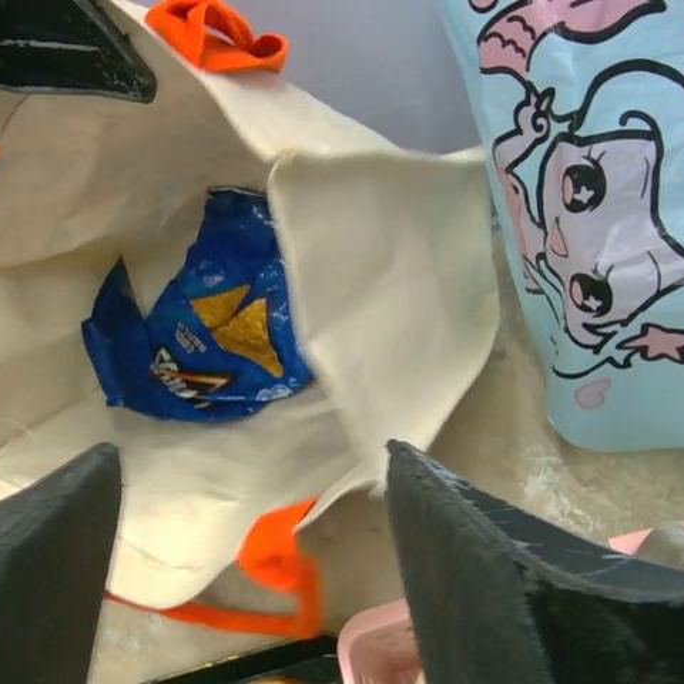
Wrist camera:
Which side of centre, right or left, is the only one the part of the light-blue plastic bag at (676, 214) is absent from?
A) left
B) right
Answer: A)
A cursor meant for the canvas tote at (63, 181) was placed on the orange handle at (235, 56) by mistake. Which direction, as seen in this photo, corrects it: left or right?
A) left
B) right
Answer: A)
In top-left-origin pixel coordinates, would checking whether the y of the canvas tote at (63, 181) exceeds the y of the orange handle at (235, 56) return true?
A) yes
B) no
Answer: A)
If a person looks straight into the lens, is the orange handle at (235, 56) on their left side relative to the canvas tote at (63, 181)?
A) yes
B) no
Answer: A)
